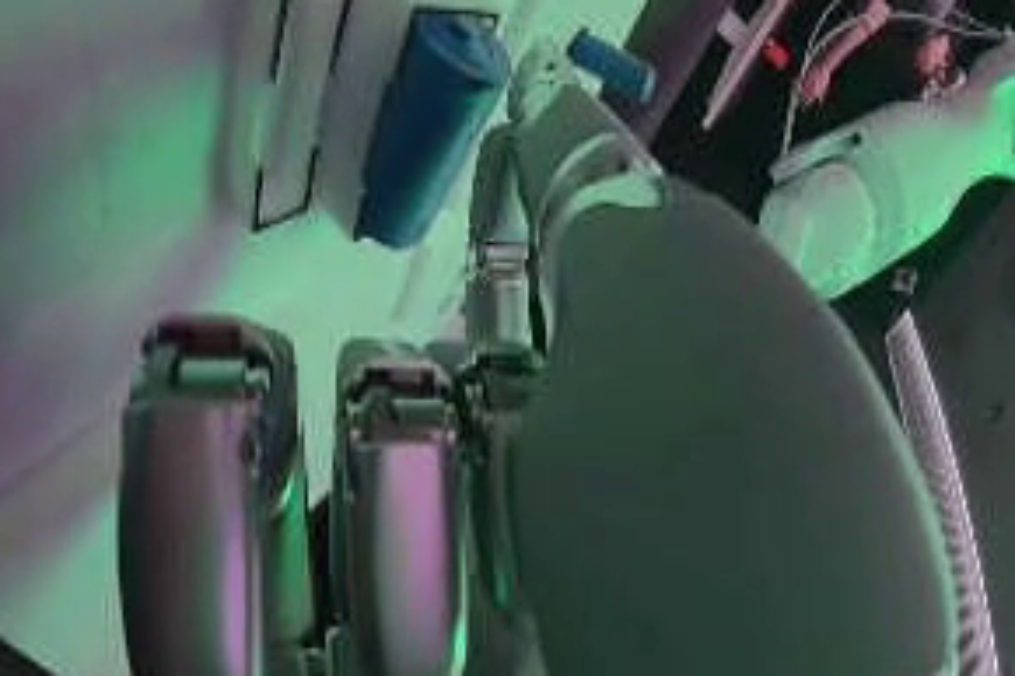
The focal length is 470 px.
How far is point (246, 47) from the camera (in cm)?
8.5
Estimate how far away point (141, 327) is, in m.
0.098
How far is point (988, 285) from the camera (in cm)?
206.8
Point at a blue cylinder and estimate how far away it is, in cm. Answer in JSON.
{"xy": [453, 68], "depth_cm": 11.3}
